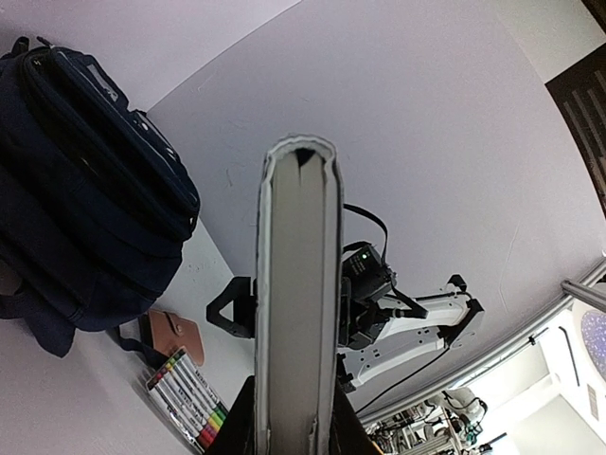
From the camera's viewpoint, is point 66,267 closer in than point 253,171? yes
what is distance of point 27,193 to the camera 0.188 meters
Camera distance of point 511,211? 0.679 meters
Find the distance between point 512,391 and the camera. 3.375 meters
Tell which is farther away: point 490,175 or point 170,290. point 490,175
How long would a straight line from point 512,391 to point 490,175 be? 4.487 meters
